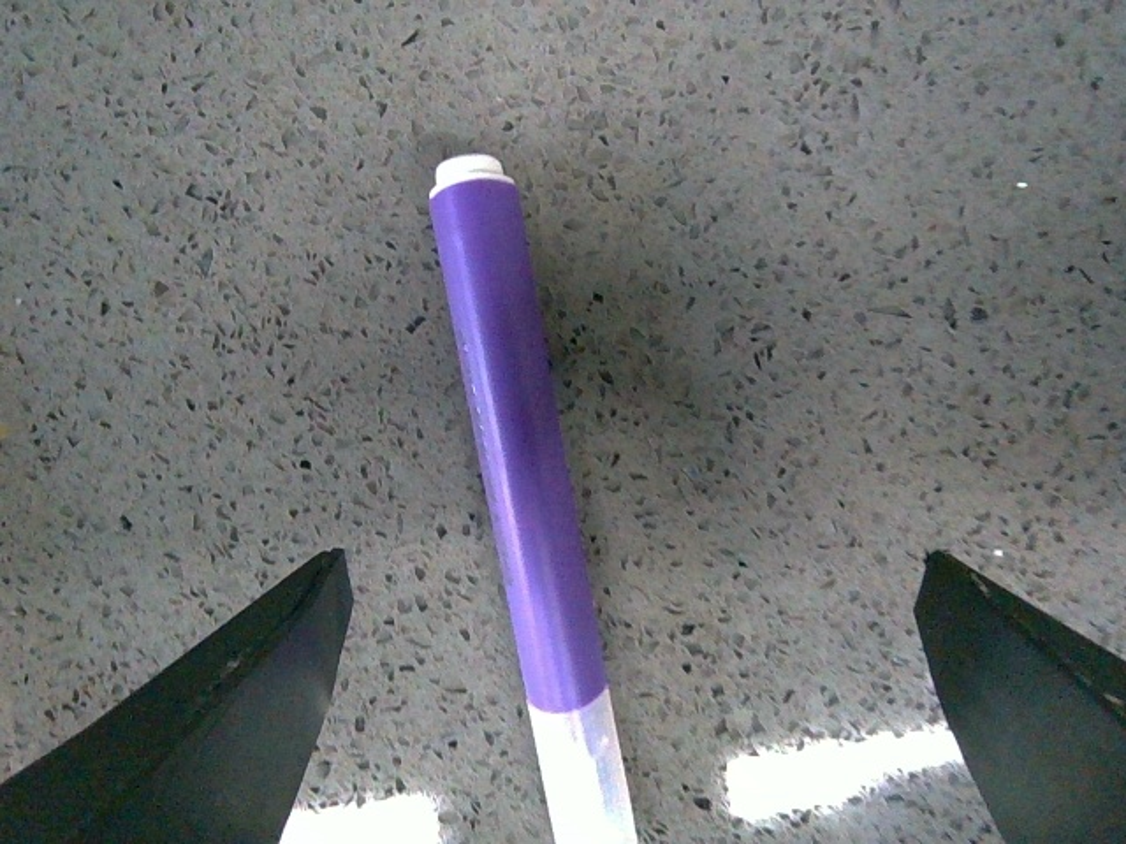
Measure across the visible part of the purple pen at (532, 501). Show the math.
Physical size ≈ 1.5 cm
Edge pixels: (490, 510), (573, 494)
Size in pixels = √((573 − 490)² + (510 − 494)²) = 85 px
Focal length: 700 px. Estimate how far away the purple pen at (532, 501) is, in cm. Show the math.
Depth = focal length × physical size ÷ size in pixels = 700 × 1.5 ÷ 85 = 12.4 cm
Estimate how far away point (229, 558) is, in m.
0.136
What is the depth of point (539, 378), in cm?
12.4
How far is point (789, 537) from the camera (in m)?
0.136
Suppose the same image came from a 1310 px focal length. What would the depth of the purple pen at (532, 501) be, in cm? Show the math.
Depth = focal length × physical size ÷ size in pixels = 1310 × 1.5 ÷ 85 = 23.1 cm
